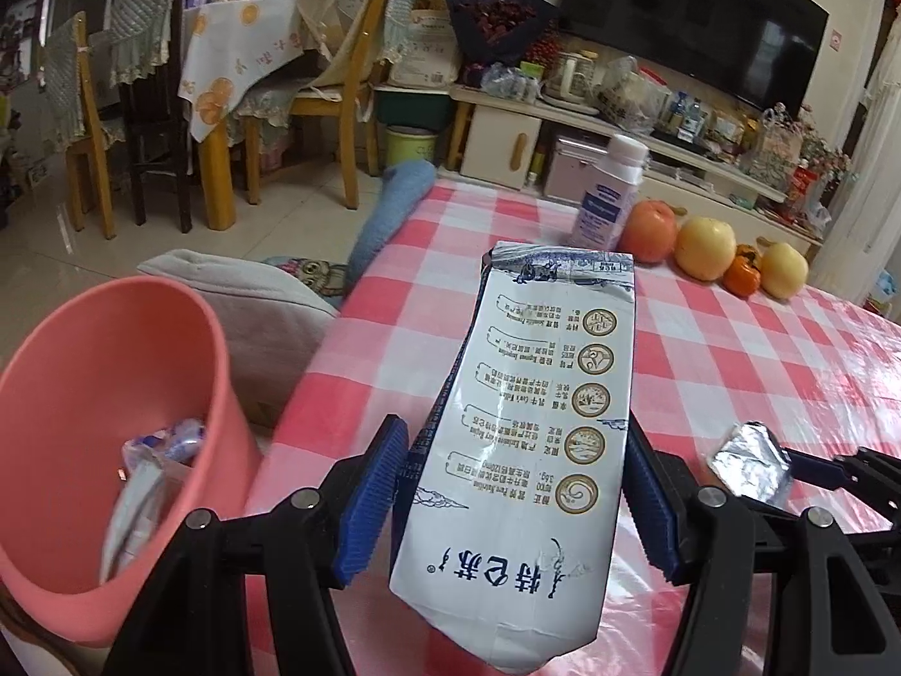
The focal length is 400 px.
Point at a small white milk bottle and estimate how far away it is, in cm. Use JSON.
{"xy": [616, 176], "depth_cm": 36.4}
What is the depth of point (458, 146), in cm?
139.4
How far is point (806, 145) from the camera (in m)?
1.391
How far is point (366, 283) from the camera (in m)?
0.310
